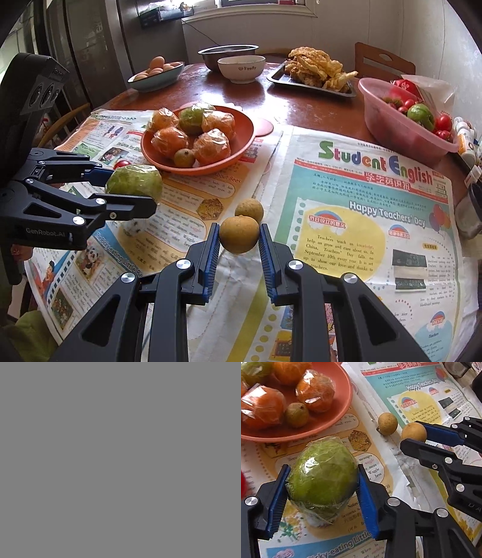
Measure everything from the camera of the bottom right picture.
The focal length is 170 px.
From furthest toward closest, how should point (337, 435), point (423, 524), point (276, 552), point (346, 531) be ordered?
point (337, 435), point (346, 531), point (276, 552), point (423, 524)

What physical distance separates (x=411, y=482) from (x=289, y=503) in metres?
0.12

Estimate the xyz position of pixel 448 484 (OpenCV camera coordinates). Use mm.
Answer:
(70, 22, 122)

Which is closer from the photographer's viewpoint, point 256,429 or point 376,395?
point 256,429

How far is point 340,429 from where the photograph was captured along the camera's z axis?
0.561 feet

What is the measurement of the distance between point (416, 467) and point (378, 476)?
0.174 ft

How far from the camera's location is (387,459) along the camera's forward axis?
179 millimetres

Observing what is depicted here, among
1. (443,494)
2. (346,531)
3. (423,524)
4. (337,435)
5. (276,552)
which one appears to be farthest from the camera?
(443,494)

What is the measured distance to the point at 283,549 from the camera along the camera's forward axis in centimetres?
11.3

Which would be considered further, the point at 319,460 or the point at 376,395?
the point at 376,395

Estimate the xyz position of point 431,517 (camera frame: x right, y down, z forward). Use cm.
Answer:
(3.9, 3.1, 8.3)

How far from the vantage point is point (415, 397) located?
240 millimetres

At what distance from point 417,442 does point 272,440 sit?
12.3 cm

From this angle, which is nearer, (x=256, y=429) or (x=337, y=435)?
(x=256, y=429)

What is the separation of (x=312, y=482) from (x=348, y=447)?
0.08 meters

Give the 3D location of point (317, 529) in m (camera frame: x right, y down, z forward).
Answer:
(-0.033, 0.058, 0.130)

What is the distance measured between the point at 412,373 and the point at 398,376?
0.04m

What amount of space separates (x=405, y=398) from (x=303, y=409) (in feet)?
0.50

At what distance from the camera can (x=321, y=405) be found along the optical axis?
0.15 m

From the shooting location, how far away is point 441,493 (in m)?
0.19

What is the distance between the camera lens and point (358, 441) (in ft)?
0.57

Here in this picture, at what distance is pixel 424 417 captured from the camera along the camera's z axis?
231mm

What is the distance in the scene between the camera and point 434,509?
181 millimetres
